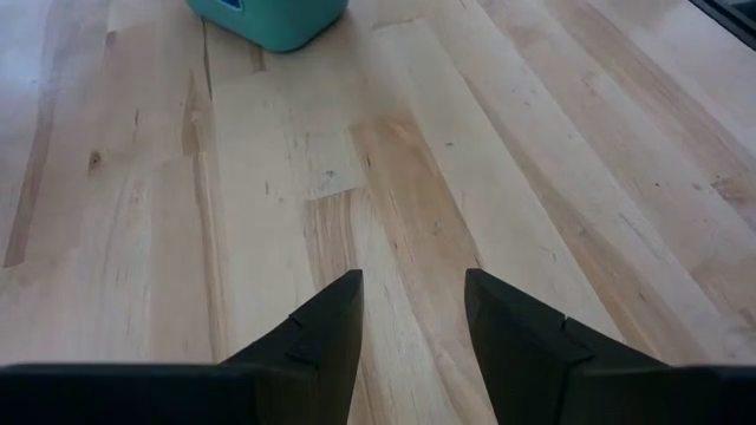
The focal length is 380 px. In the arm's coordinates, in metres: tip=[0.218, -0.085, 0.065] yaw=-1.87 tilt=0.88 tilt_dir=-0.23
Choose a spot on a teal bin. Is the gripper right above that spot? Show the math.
Teal bin: at (277, 23)
Spot straight below the gripper: (418, 343)
Offset right in the picture ≈ -0.087 m
Offset up in the picture ≈ 0.210 m
Picture right, in the arm's axes = (cos(yaw), sin(yaw)) = (cos(-1.87), sin(-1.87)) = (-0.295, -0.956)
Picture up, in the arm's axes = (-sin(yaw), cos(yaw)) = (0.956, -0.295)
Move = offset right × picture right + offset up × picture up = -0.087 × (-0.295, -0.956) + 0.210 × (0.956, -0.295) = (0.226, 0.021) m
Goal = tip + move = (0.218, -0.085) + (0.226, 0.021) = (0.444, -0.064) m
Distance to move = √(0.226² + 0.021²) = 0.227 m
Lined up (within 0.02 m)? 0.227 ≥ 0.02, so no
